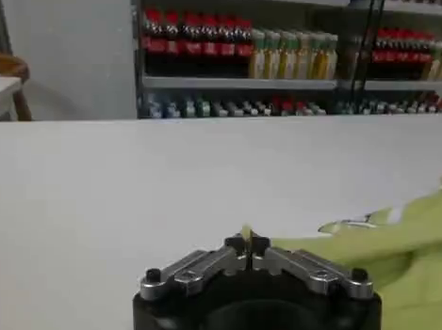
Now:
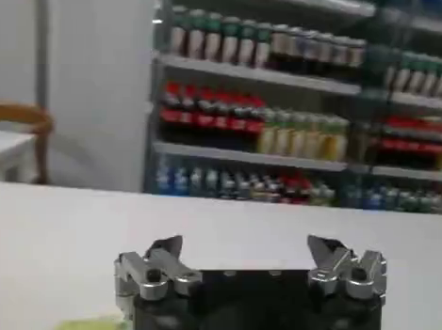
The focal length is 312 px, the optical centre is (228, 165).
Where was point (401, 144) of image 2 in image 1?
[391, 55]
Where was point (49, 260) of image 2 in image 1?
[101, 180]
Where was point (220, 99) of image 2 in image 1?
[205, 23]
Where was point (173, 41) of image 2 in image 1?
out of view
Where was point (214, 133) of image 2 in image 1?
[204, 61]
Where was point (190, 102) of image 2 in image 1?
[175, 29]
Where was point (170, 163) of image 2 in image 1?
[160, 98]
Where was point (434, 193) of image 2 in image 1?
[420, 103]
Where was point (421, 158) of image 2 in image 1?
[409, 68]
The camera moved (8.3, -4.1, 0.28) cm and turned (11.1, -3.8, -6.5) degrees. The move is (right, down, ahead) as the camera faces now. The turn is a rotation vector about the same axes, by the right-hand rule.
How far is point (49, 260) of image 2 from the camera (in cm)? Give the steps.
In image 1: (101, 180)
Lens distortion: small
Corrected for the turn = (101, 180) rotated by (-11.1, 3.8, 6.5) degrees = (118, 227)
Parallax in x = 118 - 49 = 69 px
Pixels from centre = 118 - 228 = -110 px
Depth = (focal length * move right - pixels from centre * move ahead) / parallax = (312 * 8.3 - (-110) * 0.28) / 69 = (2589.6 - (-30.8)) / 69 = 2620.4 / 69 = 38.0 cm
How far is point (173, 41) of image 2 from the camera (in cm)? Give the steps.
In image 1: out of view, so can't triangulate
Estimated depth ≈ 124.4 cm
